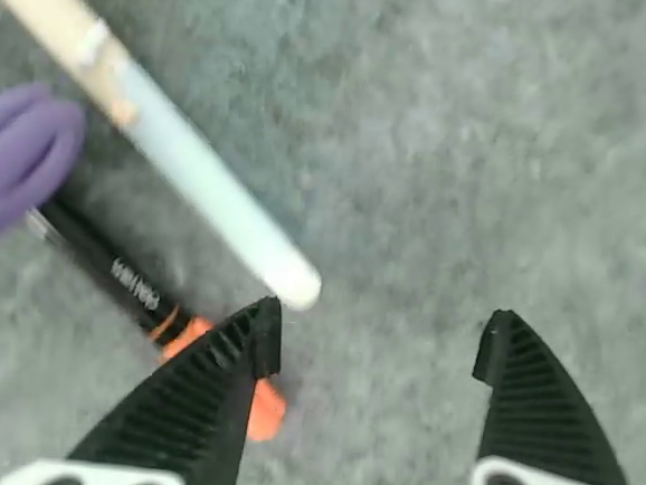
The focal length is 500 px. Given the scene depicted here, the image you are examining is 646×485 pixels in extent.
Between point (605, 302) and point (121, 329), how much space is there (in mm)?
137

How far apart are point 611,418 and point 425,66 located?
0.123m

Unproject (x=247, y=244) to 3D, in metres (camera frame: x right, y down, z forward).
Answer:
(-0.019, 0.000, 0.124)

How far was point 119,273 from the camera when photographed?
128 millimetres

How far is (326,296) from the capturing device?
0.464 feet

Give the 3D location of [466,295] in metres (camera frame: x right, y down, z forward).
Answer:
(0.040, 0.015, 0.142)

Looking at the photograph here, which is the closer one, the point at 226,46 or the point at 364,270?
the point at 226,46

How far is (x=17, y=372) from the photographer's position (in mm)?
149

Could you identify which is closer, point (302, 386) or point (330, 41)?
point (330, 41)

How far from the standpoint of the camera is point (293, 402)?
15.5 cm

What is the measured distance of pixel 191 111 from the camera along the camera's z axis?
122 millimetres

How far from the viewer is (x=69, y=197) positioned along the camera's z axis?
0.129 metres

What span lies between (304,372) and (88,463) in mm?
80

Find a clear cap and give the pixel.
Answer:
(179, 154)

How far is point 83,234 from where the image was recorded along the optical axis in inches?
4.91

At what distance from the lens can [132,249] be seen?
0.443 feet

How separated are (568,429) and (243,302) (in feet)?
0.283
